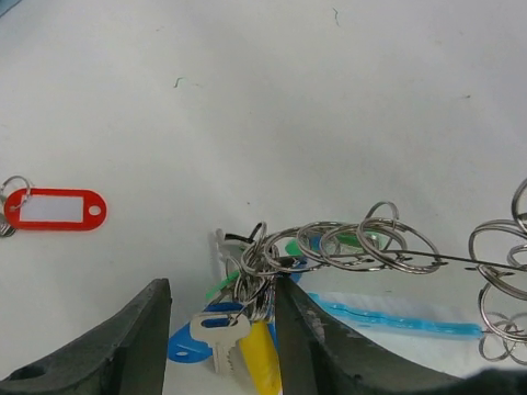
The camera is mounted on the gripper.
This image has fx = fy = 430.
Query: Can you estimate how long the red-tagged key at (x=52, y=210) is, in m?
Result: It's 0.048 metres long.
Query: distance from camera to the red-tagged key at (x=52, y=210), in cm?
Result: I'd estimate 21.3 centimetres.
